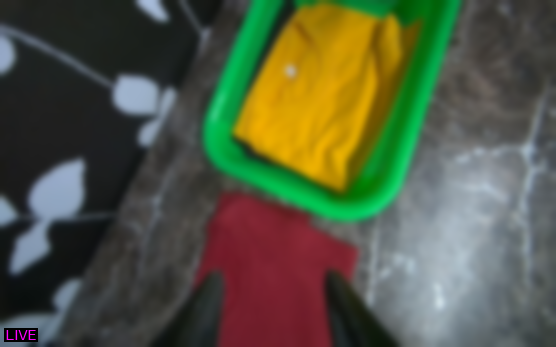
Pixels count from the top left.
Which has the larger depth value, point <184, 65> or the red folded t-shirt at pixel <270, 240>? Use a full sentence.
Comparing how far point <184, 65> and the red folded t-shirt at pixel <270, 240> are from the camera, the farther is point <184, 65>.
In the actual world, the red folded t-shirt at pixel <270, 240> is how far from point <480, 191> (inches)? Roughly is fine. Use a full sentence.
The 3D distance between the red folded t-shirt at pixel <270, 240> and point <480, 191> comes to 12 inches.
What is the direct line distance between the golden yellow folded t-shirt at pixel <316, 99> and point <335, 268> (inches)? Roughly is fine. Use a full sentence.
In the real scene, the golden yellow folded t-shirt at pixel <316, 99> and point <335, 268> are separated by 9 inches, point to point.
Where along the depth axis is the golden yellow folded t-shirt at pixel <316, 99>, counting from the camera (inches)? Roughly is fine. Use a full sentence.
The camera's distance to the golden yellow folded t-shirt at pixel <316, 99> comes out to 12 inches.
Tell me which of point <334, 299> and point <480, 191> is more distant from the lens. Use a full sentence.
Of the two, point <334, 299> and point <480, 191>, the farther is point <480, 191>.
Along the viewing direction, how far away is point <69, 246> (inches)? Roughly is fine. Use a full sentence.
The estimated depth of point <69, 246> from the camera is 15 inches.
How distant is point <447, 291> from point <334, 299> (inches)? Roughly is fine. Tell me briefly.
Between point <334, 299> and point <447, 291>, the distance is 11 inches.
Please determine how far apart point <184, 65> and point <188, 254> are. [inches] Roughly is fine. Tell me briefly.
The 3D distance between point <184, 65> and point <188, 254> comes to 15 inches.
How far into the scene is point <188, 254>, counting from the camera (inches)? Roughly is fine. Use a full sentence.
The estimated depth of point <188, 254> from the camera is 15 inches.
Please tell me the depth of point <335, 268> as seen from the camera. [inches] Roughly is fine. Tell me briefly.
The camera is separated from point <335, 268> by 11 inches.
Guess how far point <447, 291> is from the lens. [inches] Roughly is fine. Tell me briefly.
Measured from the camera, point <447, 291> is 10 inches away.
